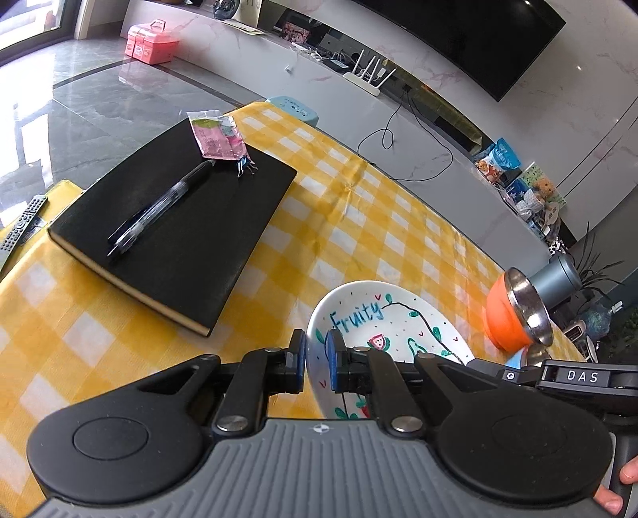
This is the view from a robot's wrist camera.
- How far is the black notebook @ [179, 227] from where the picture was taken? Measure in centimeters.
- Somewhere near 19 cm.
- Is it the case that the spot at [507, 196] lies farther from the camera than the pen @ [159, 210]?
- yep
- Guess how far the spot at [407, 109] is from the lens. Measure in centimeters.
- Estimated at 131 cm.
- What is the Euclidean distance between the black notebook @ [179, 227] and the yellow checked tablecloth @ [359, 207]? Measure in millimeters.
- Somewhere around 229 mm.
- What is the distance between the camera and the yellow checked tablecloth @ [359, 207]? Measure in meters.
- The depth is 0.36 m.
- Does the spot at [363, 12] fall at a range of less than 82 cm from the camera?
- nope
